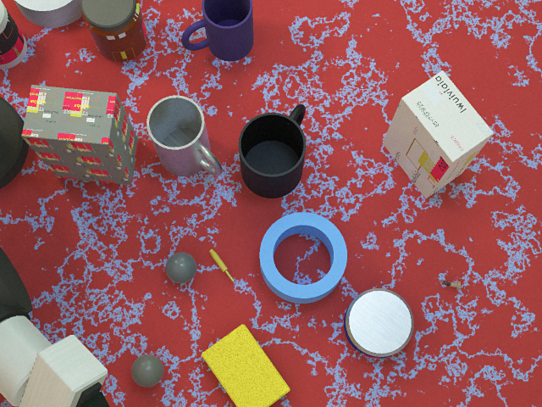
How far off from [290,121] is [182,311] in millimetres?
279

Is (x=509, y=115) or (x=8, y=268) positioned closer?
(x=8, y=268)

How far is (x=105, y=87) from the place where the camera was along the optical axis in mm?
1109

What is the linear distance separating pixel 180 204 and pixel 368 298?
27.7 centimetres

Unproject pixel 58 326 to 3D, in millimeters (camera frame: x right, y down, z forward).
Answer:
(-272, 157, 1025)

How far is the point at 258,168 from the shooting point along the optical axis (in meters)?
1.076

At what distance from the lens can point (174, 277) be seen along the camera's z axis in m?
1.010

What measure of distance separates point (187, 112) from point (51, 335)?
1.092 feet

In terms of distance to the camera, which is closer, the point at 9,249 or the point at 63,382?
the point at 63,382

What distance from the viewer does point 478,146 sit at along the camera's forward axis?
3.082ft

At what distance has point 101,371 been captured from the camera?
32.65 inches

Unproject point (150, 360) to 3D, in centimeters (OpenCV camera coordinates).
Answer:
(-14.7, 19.2, 98.0)

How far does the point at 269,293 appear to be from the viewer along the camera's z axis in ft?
3.403

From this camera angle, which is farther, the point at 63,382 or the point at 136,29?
the point at 136,29

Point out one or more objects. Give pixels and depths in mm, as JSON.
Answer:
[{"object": "ball", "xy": [147, 370], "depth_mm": 973}, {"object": "mug", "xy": [223, 37], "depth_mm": 1051}]

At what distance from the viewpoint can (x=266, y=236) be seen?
3.306 feet

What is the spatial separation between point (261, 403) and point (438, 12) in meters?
0.594

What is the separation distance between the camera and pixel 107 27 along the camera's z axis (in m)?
1.021
